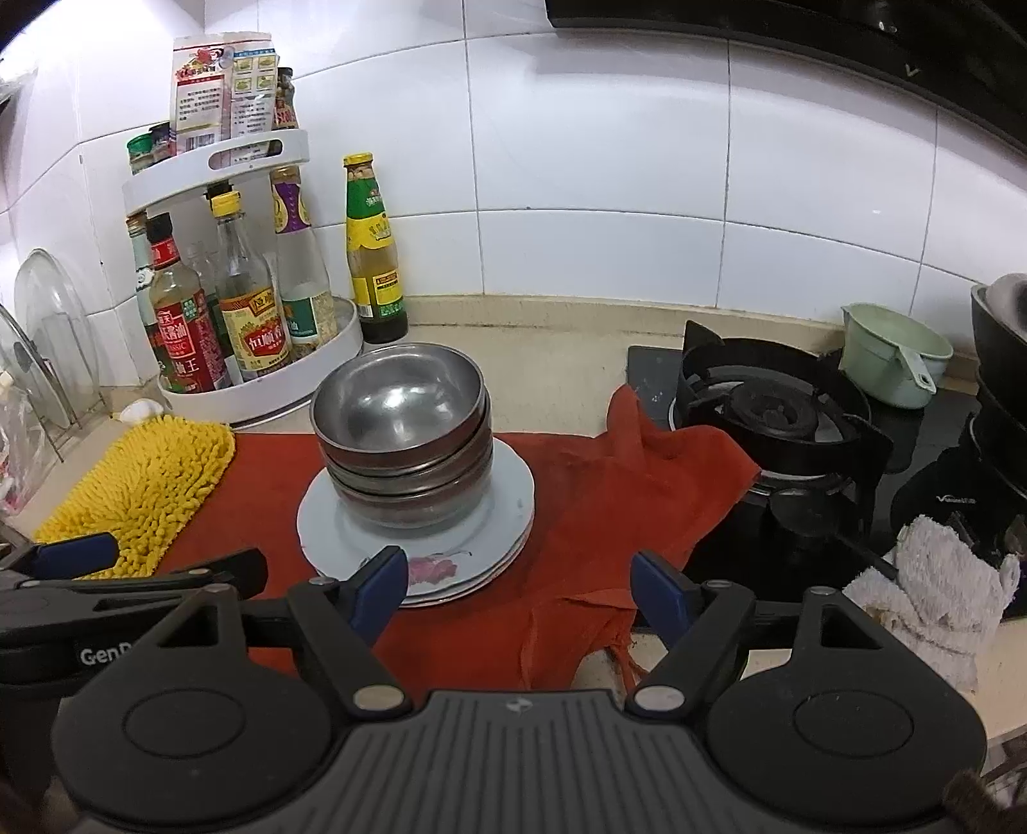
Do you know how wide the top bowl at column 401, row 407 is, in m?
0.111 m.

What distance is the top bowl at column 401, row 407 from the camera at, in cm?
32.1 cm.

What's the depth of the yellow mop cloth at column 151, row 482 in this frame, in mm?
397 mm.

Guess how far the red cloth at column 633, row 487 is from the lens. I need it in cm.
34.4 cm.

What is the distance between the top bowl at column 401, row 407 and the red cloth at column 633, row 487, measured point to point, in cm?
17.5 cm.

